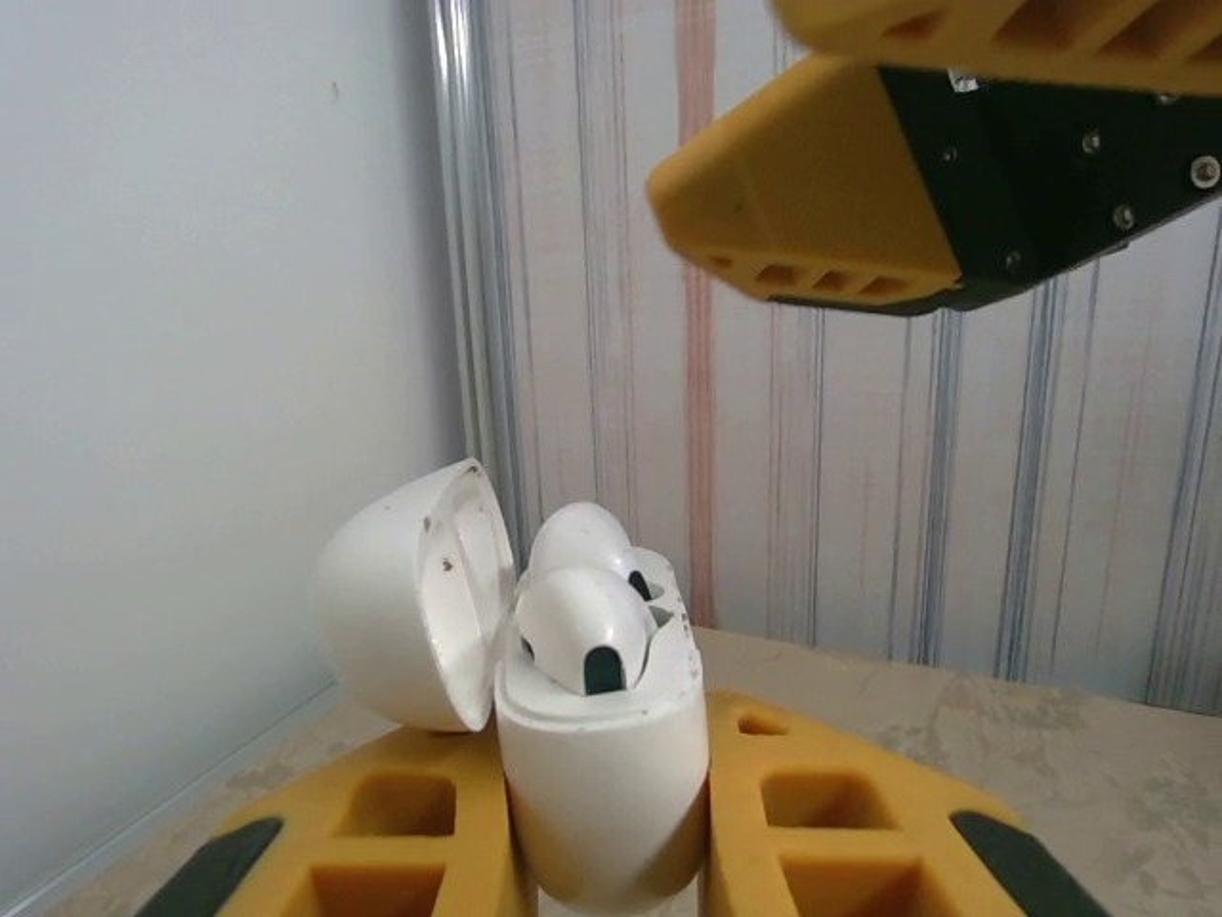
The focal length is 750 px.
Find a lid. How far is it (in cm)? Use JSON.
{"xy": [413, 581], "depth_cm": 6.7}
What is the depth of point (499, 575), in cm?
9.1
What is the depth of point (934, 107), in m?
0.15
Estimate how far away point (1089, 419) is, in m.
0.61
